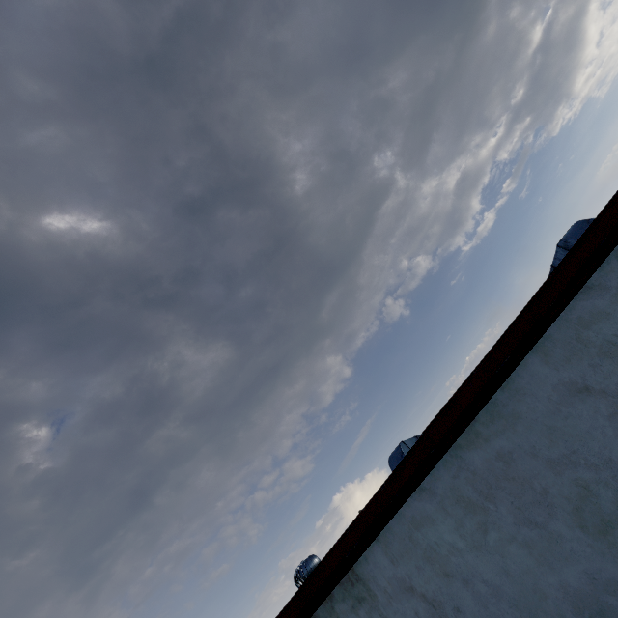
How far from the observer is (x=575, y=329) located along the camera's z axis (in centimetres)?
281

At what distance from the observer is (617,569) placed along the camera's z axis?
235 cm

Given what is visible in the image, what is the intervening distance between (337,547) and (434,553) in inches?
40.2

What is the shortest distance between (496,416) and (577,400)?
652 mm

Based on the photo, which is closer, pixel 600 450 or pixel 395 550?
pixel 600 450

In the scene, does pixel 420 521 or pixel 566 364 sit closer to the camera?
pixel 566 364

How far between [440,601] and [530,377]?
225 centimetres

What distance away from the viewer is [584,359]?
273 cm

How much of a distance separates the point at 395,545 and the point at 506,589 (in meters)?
0.96

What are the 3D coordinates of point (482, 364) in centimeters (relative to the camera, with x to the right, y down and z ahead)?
(172, 55, 307)

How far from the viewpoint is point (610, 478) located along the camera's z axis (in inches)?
97.7

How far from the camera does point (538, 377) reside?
2877mm

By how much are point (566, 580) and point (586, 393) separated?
1502 mm

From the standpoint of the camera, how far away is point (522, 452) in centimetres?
281

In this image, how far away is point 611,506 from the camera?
244 cm

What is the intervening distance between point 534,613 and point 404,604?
1.12m

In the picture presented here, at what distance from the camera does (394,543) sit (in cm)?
319

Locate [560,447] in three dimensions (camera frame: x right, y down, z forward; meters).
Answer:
(2.18, 1.20, 2.68)

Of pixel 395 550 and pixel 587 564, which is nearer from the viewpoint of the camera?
pixel 587 564

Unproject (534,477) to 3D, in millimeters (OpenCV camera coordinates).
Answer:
(1991, 1488, 2729)

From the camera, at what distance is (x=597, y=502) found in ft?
8.16
